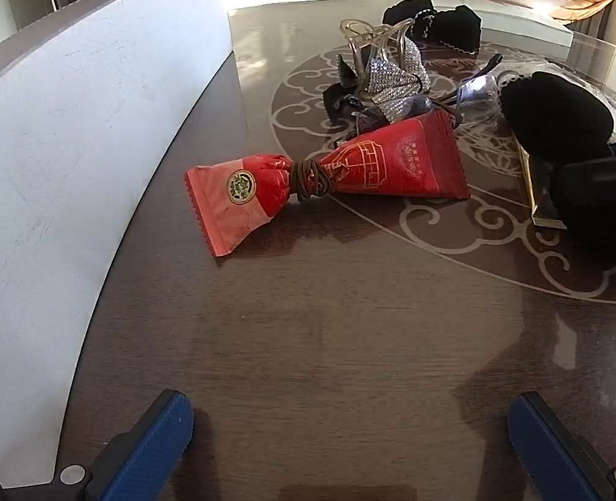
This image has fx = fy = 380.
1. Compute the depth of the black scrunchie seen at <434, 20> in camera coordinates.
29.6cm
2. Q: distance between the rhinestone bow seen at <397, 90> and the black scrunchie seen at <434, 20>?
17.7cm
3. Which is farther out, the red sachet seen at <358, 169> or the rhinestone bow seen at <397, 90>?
the rhinestone bow
